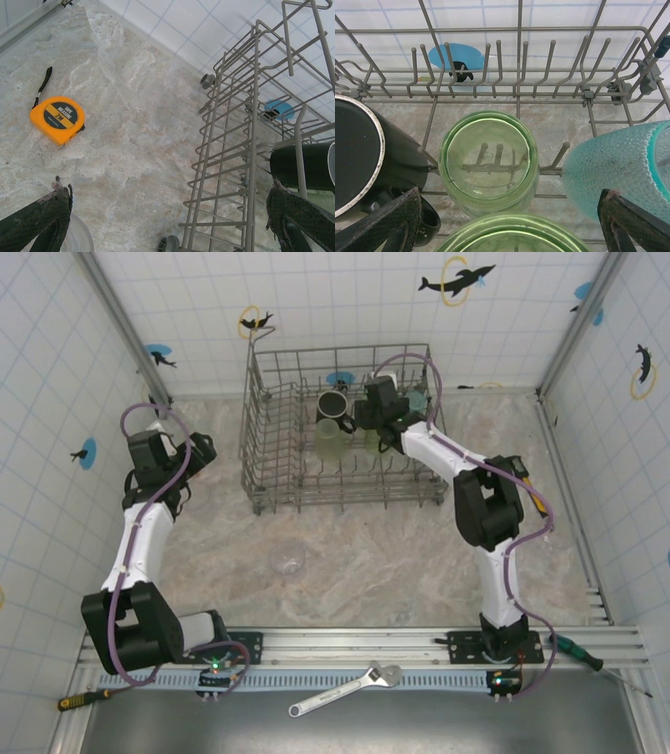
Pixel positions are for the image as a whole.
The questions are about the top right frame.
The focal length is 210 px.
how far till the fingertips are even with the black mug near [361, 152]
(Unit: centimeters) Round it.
3 centimeters
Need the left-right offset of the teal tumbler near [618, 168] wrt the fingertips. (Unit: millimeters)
right: 67 millimeters
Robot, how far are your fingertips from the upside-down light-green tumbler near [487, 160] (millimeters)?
38 millimeters
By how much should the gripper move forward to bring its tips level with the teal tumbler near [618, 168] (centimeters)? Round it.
3 centimeters
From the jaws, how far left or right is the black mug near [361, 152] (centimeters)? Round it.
left: 9 centimeters
